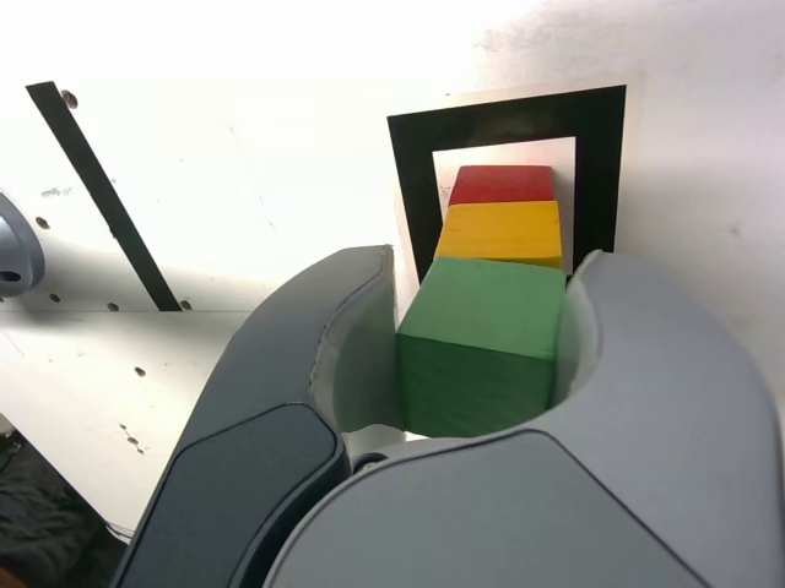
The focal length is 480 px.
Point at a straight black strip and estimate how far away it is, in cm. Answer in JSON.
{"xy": [104, 197], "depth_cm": 28.2}
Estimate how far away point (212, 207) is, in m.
0.267
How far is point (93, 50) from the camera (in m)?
0.228
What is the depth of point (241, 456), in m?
0.068
